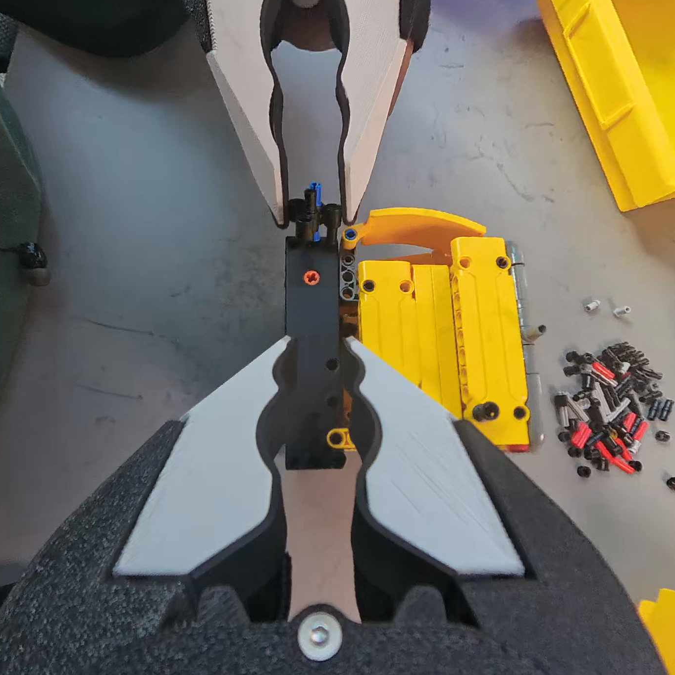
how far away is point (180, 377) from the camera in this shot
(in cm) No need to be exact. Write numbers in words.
twenty-two centimetres
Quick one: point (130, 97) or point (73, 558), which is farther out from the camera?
point (130, 97)
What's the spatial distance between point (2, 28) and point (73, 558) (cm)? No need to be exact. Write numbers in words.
forty-two centimetres
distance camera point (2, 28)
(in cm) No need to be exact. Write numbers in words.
thirty-one centimetres
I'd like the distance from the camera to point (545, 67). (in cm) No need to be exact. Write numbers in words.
thirty-six centimetres
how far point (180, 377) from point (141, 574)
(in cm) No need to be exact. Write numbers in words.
eighteen centimetres
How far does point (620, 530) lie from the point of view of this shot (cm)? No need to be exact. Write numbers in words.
twenty-six centimetres
